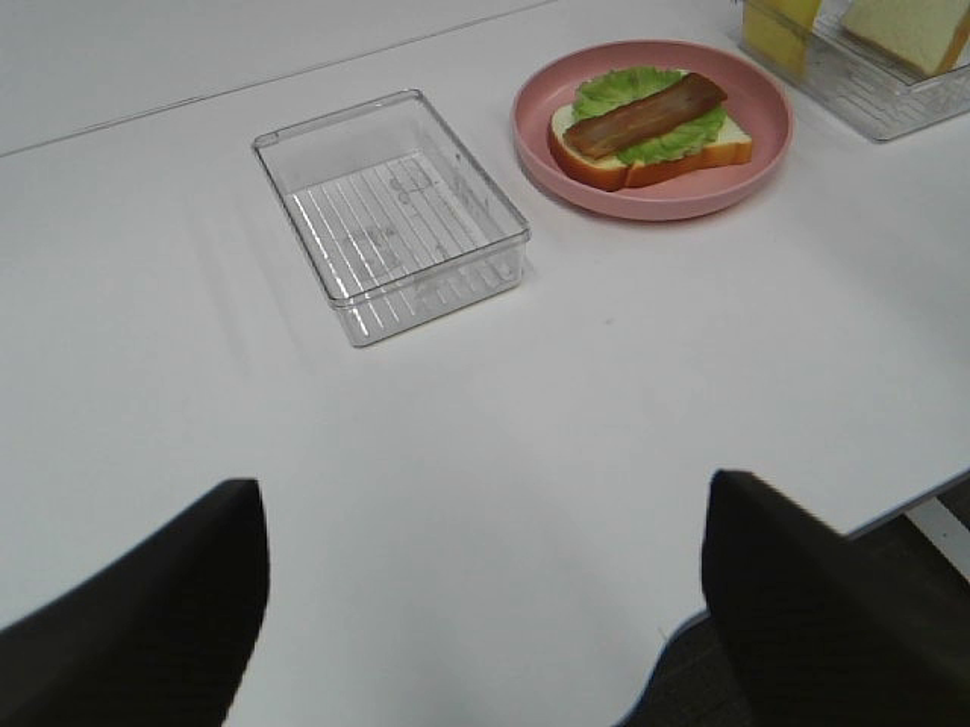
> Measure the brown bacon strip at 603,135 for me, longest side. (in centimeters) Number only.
12.1
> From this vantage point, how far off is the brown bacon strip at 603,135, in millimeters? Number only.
549
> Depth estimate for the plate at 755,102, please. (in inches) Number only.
23.2
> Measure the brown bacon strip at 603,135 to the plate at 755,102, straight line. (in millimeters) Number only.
136
